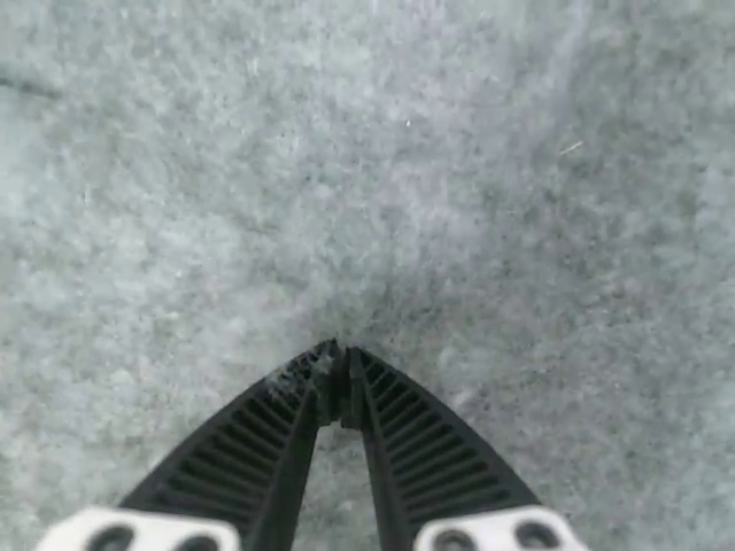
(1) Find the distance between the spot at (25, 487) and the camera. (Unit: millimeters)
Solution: 143 millimeters.
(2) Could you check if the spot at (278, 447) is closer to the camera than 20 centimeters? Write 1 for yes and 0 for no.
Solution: 1
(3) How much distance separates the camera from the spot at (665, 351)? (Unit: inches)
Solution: 5.5 inches.
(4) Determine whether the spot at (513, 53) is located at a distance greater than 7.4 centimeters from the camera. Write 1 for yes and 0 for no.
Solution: 1
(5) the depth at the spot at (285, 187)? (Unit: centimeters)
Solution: 13.4 centimeters.
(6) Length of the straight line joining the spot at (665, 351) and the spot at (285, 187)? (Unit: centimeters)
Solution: 11.0 centimeters.
